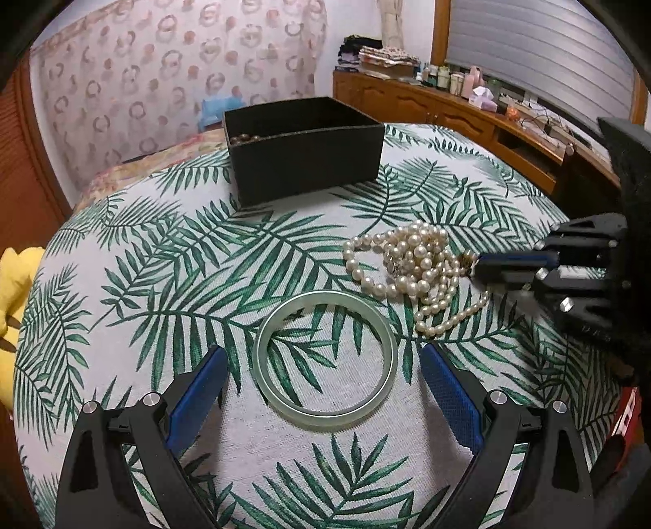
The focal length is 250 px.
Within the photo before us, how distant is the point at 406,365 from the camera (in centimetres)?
11.8

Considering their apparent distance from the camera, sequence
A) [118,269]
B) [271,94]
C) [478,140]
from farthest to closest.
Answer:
[271,94]
[478,140]
[118,269]

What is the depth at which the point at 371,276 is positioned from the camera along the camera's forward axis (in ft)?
0.501

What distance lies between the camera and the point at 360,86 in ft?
4.873

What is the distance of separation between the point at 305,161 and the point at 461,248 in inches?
5.43

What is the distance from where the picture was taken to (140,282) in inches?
5.70

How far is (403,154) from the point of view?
265mm

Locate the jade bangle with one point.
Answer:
(324, 359)

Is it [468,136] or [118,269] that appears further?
[468,136]

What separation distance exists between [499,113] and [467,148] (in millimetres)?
1218

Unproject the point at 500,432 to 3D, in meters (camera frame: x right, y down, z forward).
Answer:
(0.051, 0.045, 0.049)

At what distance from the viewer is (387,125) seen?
327mm

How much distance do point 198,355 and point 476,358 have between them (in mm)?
155

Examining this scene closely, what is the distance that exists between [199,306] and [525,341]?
0.211m

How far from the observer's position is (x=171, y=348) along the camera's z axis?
0.118 meters

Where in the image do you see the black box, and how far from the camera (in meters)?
(303,147), 0.168 meters

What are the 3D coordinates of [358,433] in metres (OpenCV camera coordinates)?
(0.015, 0.071, 0.098)

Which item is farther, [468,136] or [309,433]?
[468,136]

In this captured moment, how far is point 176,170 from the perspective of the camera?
0.245m
